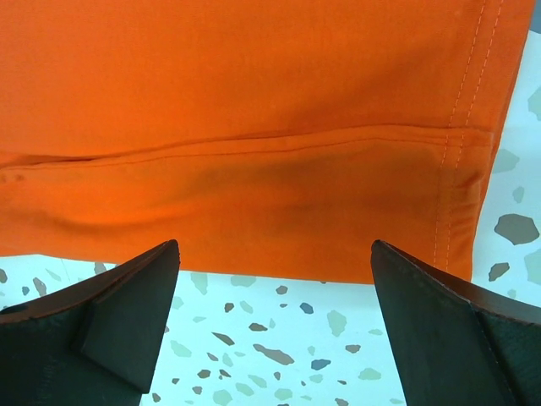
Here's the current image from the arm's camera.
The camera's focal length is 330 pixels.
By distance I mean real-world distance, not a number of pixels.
| measured distance the spot at column 153, row 363 to the spot at column 276, row 358 | 14.3 centimetres |
| more distant of the spot at column 320, row 90 / the spot at column 153, row 363 | the spot at column 320, row 90 |
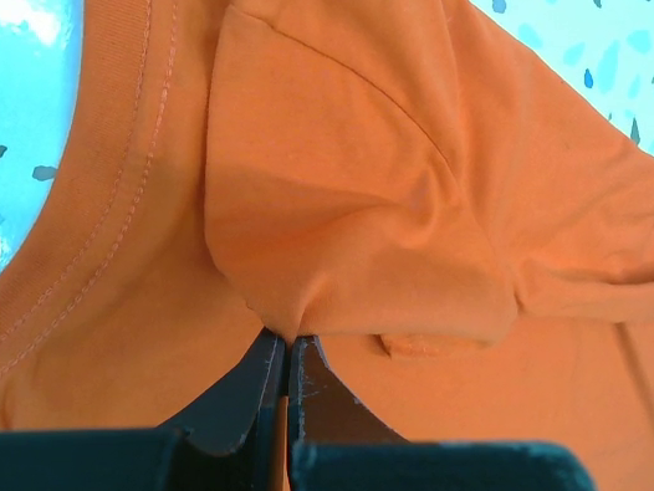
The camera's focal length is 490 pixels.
| measured distance the spot at column 417, row 259 to the spot at column 558, row 337 | 14.2 centimetres |
| more distant of the spot at column 256, row 240 / the spot at column 553, row 101 | the spot at column 553, row 101 |
